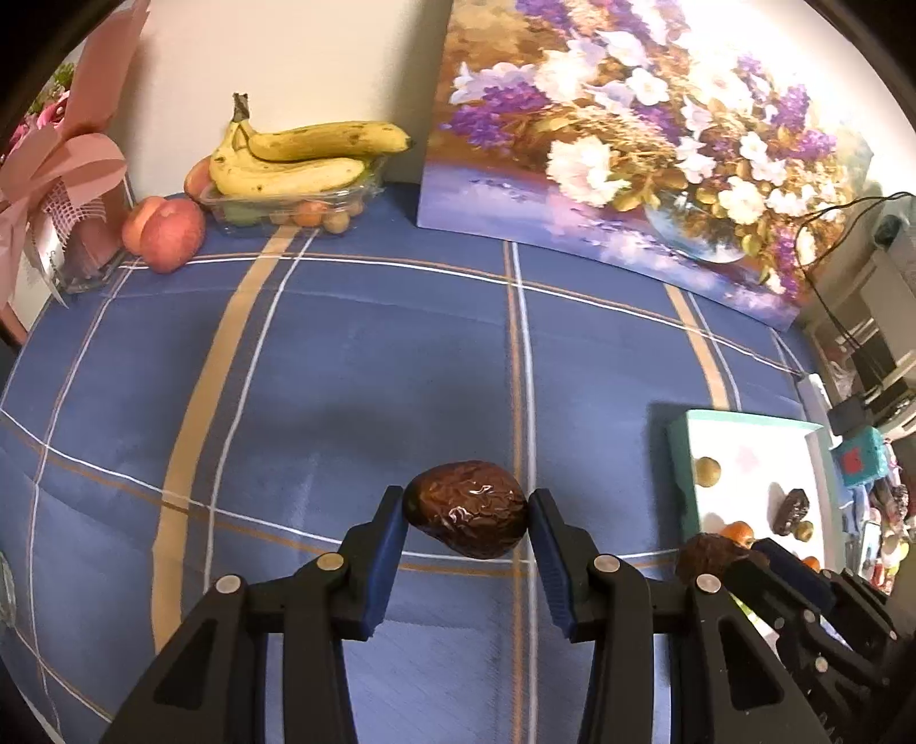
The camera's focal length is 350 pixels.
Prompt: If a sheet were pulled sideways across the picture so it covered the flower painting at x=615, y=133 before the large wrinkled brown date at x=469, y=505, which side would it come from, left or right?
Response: right

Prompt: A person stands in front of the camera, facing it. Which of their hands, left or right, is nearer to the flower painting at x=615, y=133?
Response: left

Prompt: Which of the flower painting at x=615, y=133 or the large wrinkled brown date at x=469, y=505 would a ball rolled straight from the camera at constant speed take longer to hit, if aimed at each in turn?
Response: the flower painting

